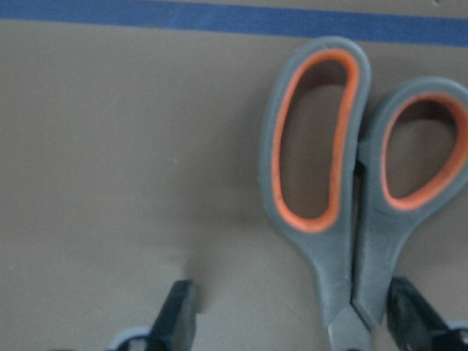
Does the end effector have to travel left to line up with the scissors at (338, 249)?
No
